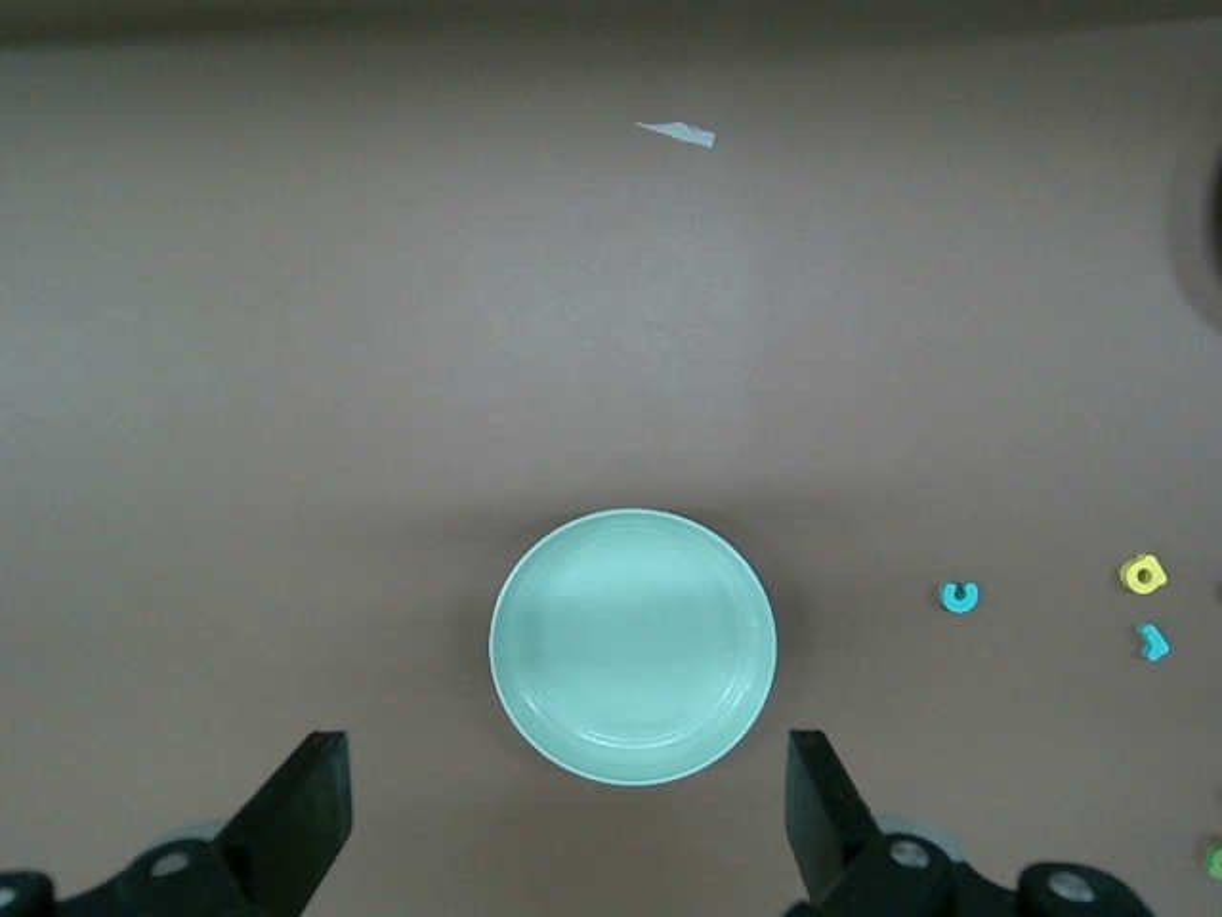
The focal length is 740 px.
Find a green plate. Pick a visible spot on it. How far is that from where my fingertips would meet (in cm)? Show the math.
Where the fingertips would meet: at (570, 746), depth ≈ 16.4 cm
Green plate: at (634, 631), depth ≈ 52.6 cm
Ahead = object depth - fingertip depth = 52.6 - 16.4 = 36.2 cm
Right of the fingertips ≈ 2.3 cm
Down from the fingertips ≈ 5.5 cm
Distance = √(ahead² + right² + down²) = √(36.2² + 2.3² + 5.5²) = 36.7 cm
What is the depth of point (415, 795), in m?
0.547
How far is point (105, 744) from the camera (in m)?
0.549
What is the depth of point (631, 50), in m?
0.494
